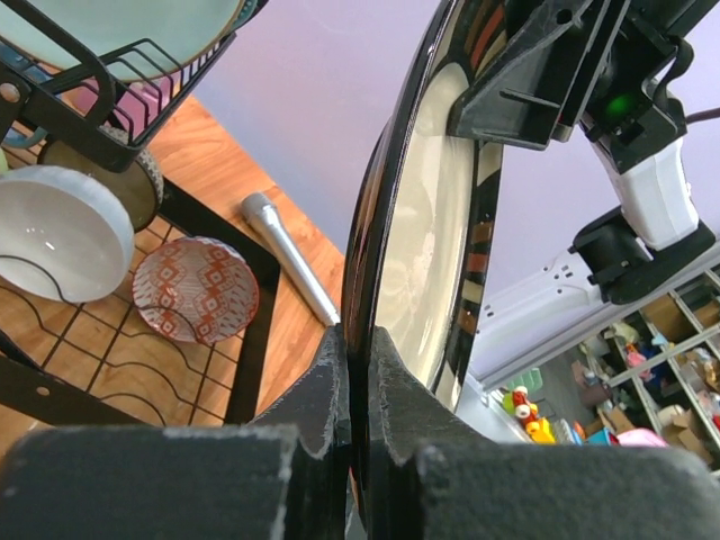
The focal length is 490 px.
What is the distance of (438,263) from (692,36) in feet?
2.580

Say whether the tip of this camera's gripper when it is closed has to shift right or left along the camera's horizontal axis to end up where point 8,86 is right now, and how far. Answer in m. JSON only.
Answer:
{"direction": "left", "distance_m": 0.151}

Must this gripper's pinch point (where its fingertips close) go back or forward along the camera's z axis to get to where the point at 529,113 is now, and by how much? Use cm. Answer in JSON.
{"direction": "forward", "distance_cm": 10.9}

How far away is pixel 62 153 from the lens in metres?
0.419

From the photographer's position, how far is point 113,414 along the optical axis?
0.341m

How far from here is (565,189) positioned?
2.742 feet

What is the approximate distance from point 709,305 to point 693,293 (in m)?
0.181

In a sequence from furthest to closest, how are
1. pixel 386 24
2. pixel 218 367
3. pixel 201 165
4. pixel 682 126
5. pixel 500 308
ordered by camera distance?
pixel 386 24
pixel 201 165
pixel 500 308
pixel 218 367
pixel 682 126

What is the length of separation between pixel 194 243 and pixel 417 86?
384 mm

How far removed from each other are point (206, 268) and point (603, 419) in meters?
4.642

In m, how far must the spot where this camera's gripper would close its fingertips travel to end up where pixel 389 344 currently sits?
0.029

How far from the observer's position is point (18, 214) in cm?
38.6

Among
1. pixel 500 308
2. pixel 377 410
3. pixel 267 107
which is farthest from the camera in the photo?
pixel 267 107

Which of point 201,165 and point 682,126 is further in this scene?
point 201,165

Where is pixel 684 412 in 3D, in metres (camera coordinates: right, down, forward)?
(2.754, 1.209, 4.047)

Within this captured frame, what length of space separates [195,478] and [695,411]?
499.8 cm

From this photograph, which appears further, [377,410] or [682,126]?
[682,126]

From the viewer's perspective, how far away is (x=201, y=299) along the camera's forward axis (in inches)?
19.91

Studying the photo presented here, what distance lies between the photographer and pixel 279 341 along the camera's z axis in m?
0.625

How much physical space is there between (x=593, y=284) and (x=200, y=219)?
18.44 inches

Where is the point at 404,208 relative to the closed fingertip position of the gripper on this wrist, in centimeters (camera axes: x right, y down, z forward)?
(1.8, -4.4, 4.8)

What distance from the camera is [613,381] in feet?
14.498

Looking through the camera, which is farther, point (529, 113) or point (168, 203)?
point (168, 203)

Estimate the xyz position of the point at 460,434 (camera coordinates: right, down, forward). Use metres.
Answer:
(0.015, 0.025, 0.074)

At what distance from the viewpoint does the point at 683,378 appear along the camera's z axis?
418.7 centimetres

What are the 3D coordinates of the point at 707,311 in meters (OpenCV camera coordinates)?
(3.206, 0.380, 4.412)

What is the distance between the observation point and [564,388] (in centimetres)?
415.3
